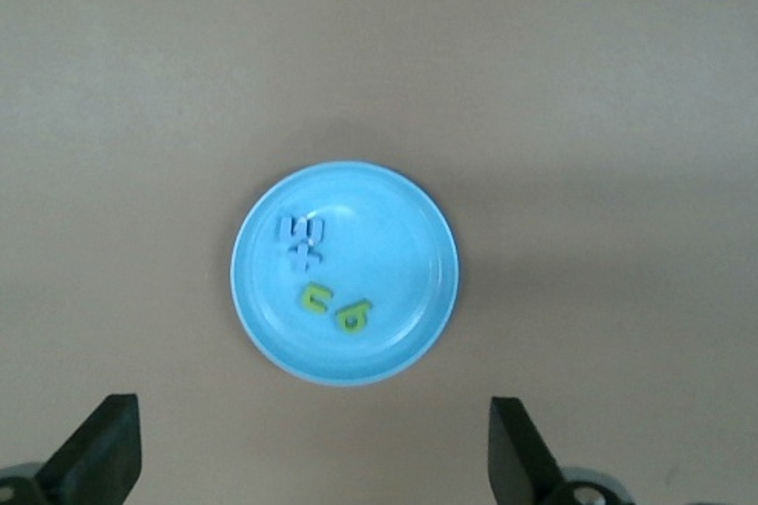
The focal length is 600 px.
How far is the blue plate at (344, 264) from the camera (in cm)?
52.6
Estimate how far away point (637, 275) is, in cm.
56.6
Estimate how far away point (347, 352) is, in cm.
54.8
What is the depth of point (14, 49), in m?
0.510
